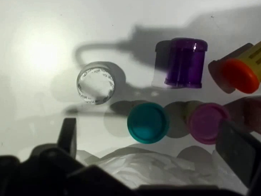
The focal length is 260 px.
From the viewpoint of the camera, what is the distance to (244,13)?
366 millimetres

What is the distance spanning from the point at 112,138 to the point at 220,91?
0.537ft

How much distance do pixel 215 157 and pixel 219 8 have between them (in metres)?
0.21

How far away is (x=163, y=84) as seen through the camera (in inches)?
14.63

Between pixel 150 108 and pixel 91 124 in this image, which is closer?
pixel 150 108

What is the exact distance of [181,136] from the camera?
1.272ft

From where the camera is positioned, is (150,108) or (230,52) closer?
(150,108)

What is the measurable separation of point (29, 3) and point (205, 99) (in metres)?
0.27

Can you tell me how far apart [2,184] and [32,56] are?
285 millimetres

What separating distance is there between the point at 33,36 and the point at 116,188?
0.31 metres

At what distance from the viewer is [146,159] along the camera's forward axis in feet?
1.27

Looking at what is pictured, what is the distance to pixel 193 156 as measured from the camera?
0.40 meters

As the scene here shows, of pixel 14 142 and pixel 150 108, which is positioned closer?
pixel 150 108

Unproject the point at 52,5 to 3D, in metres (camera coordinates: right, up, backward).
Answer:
(-0.104, 0.123, -0.338)

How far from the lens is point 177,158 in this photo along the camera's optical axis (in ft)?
1.29

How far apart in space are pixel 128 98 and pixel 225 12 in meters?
0.17

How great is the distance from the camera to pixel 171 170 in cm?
39.5

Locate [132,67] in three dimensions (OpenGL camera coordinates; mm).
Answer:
(2, 43, -363)

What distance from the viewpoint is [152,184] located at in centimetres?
39.4

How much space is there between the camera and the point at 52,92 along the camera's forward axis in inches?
14.09

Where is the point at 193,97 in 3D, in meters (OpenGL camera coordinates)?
(0.086, 0.001, -0.379)
